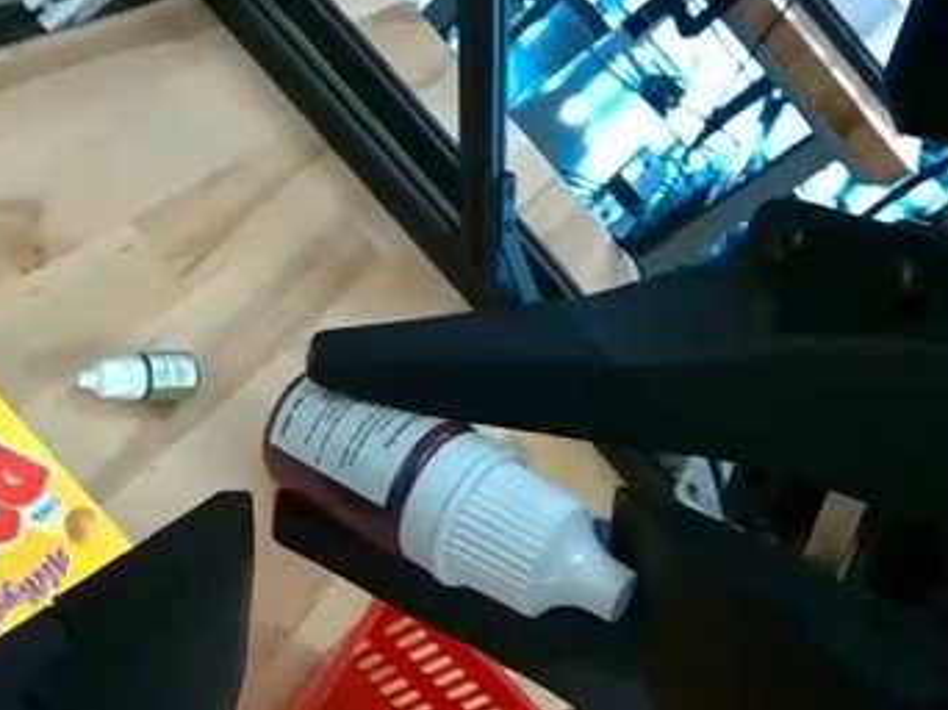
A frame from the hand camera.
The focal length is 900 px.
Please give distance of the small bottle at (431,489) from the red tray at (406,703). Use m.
That's roughly 0.273 m.

